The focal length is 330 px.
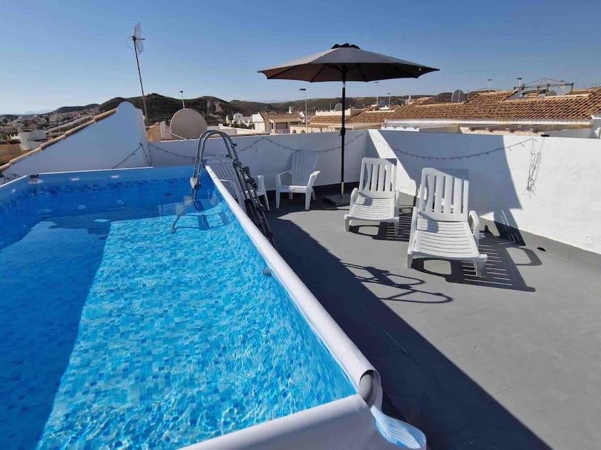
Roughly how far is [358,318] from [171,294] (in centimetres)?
175

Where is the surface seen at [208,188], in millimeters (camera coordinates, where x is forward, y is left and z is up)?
(6098, 1692, 665)

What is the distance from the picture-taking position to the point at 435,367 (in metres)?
2.19

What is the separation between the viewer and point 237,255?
374 centimetres

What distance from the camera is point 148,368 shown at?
229 centimetres

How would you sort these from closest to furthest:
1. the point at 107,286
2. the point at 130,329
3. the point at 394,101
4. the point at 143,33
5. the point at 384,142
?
the point at 130,329 < the point at 107,286 < the point at 384,142 < the point at 143,33 < the point at 394,101

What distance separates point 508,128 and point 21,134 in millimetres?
13666

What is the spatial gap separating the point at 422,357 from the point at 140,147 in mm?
6088

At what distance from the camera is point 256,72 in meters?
5.62

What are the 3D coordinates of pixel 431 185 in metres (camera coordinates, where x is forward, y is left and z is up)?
(4.47, -1.76, 0.53)

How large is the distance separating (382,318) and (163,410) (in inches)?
67.1

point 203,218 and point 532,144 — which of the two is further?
point 203,218

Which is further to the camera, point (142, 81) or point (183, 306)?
point (142, 81)

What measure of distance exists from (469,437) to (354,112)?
3365 cm

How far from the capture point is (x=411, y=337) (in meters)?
2.48

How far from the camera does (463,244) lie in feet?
11.7

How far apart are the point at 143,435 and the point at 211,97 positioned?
195 ft

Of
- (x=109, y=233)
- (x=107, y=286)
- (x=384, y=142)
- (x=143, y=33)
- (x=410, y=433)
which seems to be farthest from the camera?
(x=143, y=33)

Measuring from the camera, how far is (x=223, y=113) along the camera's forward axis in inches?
1845

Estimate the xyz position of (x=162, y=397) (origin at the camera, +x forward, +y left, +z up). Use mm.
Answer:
(2061, 854, -1070)

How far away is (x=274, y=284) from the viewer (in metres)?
2.59

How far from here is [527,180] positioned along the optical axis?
4008mm
